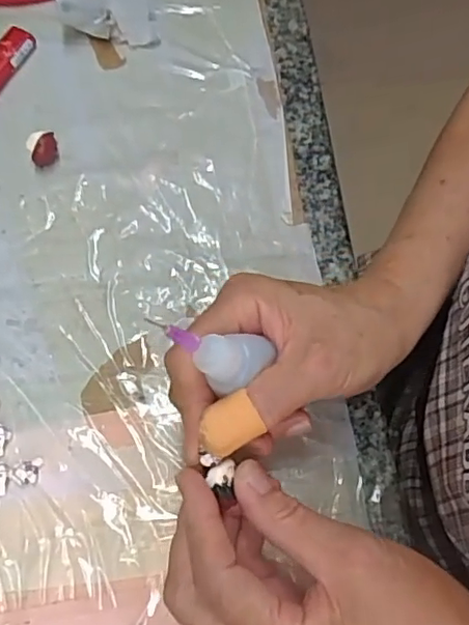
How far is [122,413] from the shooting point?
0.310 m

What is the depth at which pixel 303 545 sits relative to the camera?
214mm

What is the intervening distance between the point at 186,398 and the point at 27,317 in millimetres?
135

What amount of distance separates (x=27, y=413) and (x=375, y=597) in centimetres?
19.7

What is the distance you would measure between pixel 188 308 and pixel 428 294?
131 millimetres

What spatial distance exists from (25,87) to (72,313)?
0.158 meters

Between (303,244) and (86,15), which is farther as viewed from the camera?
(86,15)

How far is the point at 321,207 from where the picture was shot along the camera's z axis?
0.377m

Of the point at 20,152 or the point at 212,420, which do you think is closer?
the point at 212,420

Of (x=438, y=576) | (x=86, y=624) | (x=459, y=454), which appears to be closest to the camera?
(x=438, y=576)

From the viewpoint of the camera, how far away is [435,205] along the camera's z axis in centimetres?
31.1

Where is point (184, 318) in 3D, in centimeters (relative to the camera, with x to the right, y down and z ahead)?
(-2.8, 0.4, 33.6)

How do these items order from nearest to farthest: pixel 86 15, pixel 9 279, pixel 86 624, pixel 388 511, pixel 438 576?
pixel 438 576 < pixel 86 624 < pixel 388 511 < pixel 9 279 < pixel 86 15

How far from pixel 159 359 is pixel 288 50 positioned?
9.79 inches

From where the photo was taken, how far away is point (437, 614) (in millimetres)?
199

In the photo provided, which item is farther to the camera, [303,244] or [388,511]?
[303,244]

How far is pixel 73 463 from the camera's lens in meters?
0.298

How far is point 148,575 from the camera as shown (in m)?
0.273

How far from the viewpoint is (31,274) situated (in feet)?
1.134

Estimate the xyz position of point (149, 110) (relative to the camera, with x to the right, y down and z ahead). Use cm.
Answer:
(-5.4, -12.8, 39.3)

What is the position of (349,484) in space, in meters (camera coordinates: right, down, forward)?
(0.060, 0.090, 0.299)

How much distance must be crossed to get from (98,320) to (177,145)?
12.6cm

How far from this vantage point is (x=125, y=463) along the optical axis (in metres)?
0.298
